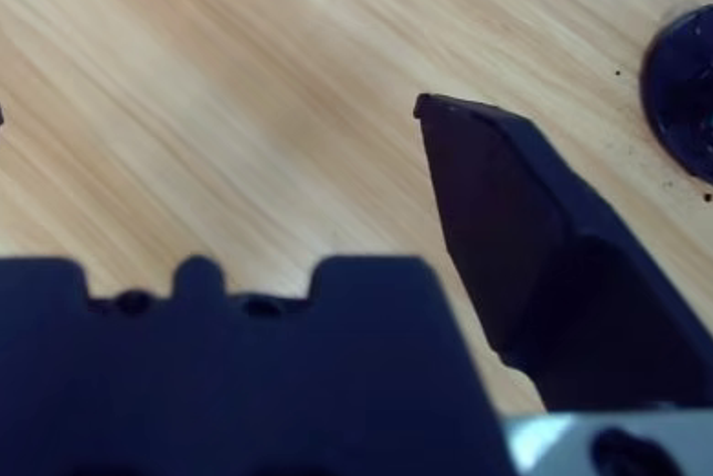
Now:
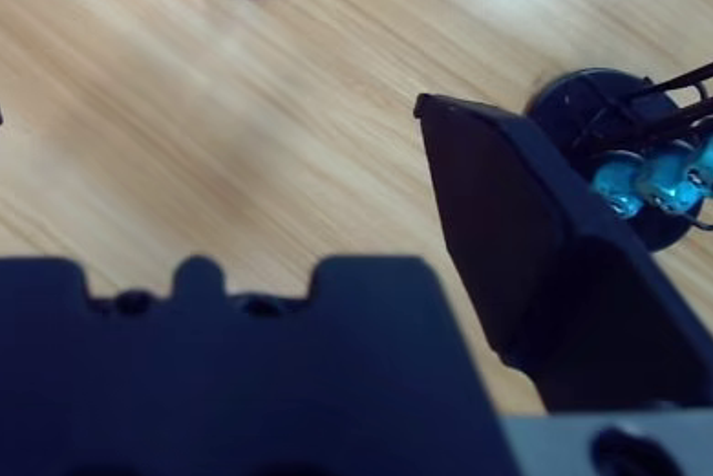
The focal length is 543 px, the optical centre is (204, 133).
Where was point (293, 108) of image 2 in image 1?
[407, 31]
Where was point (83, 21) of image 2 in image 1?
out of view
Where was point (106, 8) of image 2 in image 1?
out of view
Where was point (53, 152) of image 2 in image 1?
[179, 60]
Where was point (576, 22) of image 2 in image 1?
out of view
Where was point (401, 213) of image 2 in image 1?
hidden
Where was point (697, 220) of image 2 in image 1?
out of view
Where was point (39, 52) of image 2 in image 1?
out of view
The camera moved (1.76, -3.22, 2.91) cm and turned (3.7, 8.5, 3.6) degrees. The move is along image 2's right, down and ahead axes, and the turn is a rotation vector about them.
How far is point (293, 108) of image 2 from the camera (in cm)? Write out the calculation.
Same point in image 1: (407, 31)
Lens distortion: small
Corrected for the turn = (407, 31) rotated by (-3.7, -8.5, -3.6) degrees = (313, 61)
Disparity in y = 61 − 108 = -47 px
Pixels from centre = 61 − 133 = -72 px
Depth = (focal length × move down − pixels from centre × move ahead) ÷ disparity = (543 × (-3.22) − (-72) × 2.91) ÷ (-47) = (-1748.46 − (-209.52)) ÷ (-47) = -1538.94 ÷ (-47) = 32.7 cm
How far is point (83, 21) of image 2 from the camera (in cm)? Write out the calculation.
Same point in image 1: out of view, so can't triangulate
Depth by eye ≈ 33.0 cm
